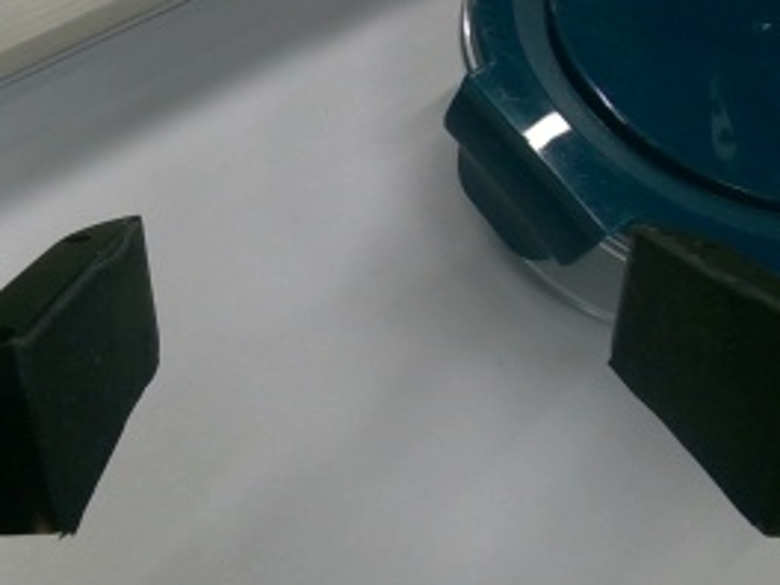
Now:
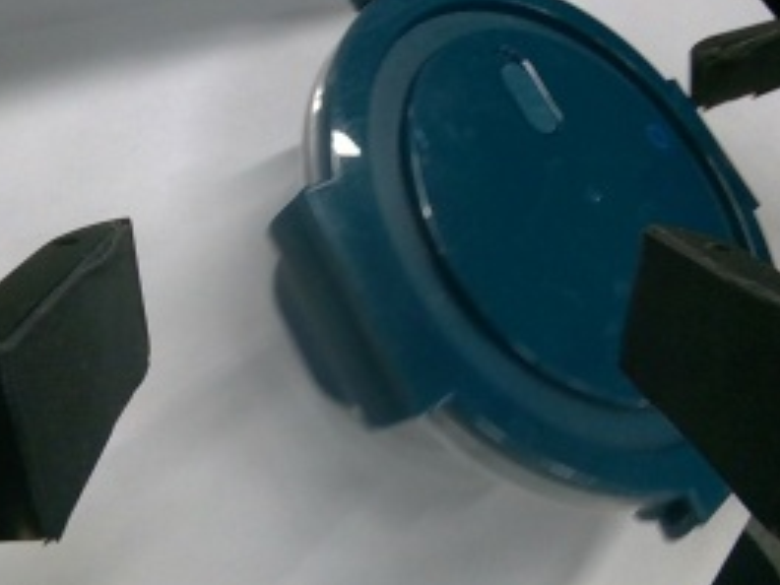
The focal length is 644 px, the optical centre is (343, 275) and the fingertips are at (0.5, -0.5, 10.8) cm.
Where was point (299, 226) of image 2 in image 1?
[468, 107]
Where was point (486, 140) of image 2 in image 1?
[633, 1]
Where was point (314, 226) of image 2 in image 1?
[479, 103]
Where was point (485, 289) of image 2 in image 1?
[653, 126]
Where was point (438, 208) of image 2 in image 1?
[592, 66]
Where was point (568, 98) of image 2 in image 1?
out of view
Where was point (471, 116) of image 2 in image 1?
out of view
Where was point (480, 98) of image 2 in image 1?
out of view
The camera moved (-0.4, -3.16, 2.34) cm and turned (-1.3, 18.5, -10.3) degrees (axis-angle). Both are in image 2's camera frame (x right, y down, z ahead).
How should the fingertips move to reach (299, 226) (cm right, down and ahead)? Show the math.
In image 1: (468, 107)
Lens distortion: small
Without the rotation = (468, 107) rotated by (1.3, -18.5, 10.3) degrees = (288, 100)
Shift in y = 100 - 226 = -126 px
Pixels from centre = 100 - 275 = -175 px
Depth = (focal length * move down - pixels from centre * move ahead) / shift = (644 * (-3.16) - (-175) * 2.34) / (-126) = (-2035.04 - (-409.5)) / (-126) = -1625.54 / (-126) = 12.9 cm
Right of the camera = (x - centre x) * depth / focal length = (299 - 343) * 12.9 / 644 = -0.9 cm
Down from the camera = (y - centre y) * depth / focal length = (226 - 275) * 12.9 / 644 = -1.0 cm
Offset = (right, down, depth) - fingertips = (-0.9, -1.0, 12.9) - (0.5, -0.5, 10.8) = (-1.4, -0.5, 2.1) cm
Would the fingertips close on that exact spot? no
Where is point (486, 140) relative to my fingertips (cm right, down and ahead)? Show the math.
In image 1: (633, 1)
Lens distortion: small
Without the rotation = (633, 1) rotated by (1.3, -18.5, 10.3) degrees = (451, 44)
Shift in y = 44 - 140 = -96 px
Pixels from centre = 44 - 275 = -231 px
Depth = (focal length * move down - pixels from centre * move ahead) / shift = (644 * (-3.16) - (-231) * 2.34) / (-96) = (-2035.04 - (-540.54)) / (-96) = -1494.5 / (-96) = 15.6 cm
Right of the camera = (x - centre x) * depth / focal length = (486 - 343) * 15.6 / 644 = 3.5 cm
Down from the camera = (y - centre y) * depth / focal length = (140 - 275) * 15.6 / 644 = -3.3 cm
Offset = (right, down, depth) - fingertips = (3.5, -3.3, 15.6) - (0.5, -0.5, 10.8) = (3.0, -2.8, 4.8) cm
Would the fingertips close on that exact spot? no
